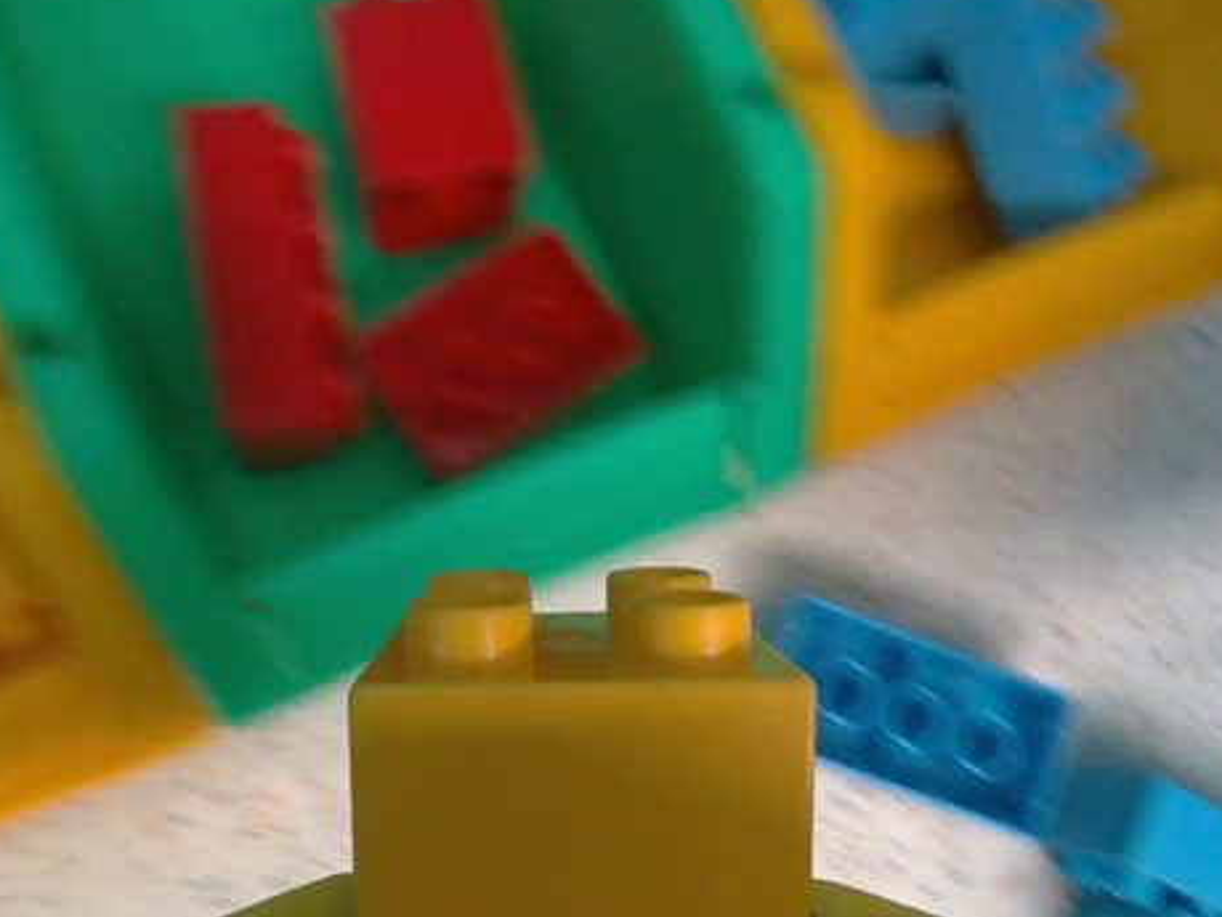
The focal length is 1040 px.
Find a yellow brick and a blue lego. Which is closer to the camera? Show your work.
Yellow brick: pixel (585, 782), depth ≈ 7.1 cm
Blue lego: pixel (923, 716), depth ≈ 21.4 cm
Comparison: 7.1 < 21.4
Closer to the camera: yellow brick
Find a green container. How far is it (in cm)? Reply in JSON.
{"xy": [49, 38], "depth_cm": 22.0}
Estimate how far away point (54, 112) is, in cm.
21.8
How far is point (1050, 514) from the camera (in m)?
0.246
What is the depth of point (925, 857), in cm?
23.0
